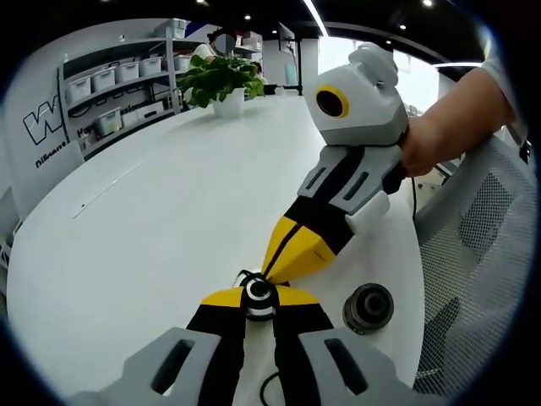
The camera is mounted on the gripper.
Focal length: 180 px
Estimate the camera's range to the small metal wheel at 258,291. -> 4.8 inches
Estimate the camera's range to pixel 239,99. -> 25.7 inches
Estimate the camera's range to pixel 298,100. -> 45.6 inches
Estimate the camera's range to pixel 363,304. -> 4.2 inches
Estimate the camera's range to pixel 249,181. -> 10.8 inches
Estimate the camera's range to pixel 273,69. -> 151.1 inches
